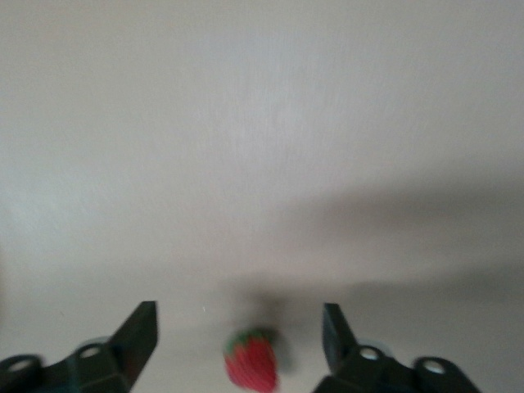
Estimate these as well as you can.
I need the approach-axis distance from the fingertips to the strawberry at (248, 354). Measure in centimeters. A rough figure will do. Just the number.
2
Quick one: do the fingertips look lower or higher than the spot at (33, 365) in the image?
higher
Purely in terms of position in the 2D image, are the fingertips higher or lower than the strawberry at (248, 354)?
higher
